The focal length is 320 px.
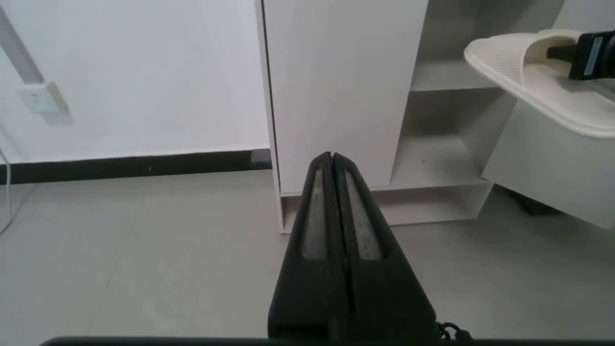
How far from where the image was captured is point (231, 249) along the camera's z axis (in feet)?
2.62

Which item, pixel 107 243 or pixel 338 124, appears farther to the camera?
pixel 107 243

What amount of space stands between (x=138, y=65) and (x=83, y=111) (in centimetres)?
21.7

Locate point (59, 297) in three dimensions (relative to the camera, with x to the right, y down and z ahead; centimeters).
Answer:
(-55.3, 27.3, 70.7)

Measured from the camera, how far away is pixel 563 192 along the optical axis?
0.67m

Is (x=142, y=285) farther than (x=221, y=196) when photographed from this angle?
No

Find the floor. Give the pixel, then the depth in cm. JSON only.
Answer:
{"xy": [144, 259], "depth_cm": 77.6}

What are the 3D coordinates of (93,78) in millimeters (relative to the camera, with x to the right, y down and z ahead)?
(-536, -254, 799)

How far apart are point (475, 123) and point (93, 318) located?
3.250 feet

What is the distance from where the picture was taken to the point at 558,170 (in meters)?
0.65

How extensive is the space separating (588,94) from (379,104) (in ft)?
1.03

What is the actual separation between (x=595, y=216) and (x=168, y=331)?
3.046ft

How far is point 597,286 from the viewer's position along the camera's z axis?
73.2 centimetres

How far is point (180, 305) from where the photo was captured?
69.3 cm

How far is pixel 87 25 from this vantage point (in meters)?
0.73

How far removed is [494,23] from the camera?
26.67 inches

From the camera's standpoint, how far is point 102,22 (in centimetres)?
72.7

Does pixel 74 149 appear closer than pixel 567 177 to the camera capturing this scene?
No
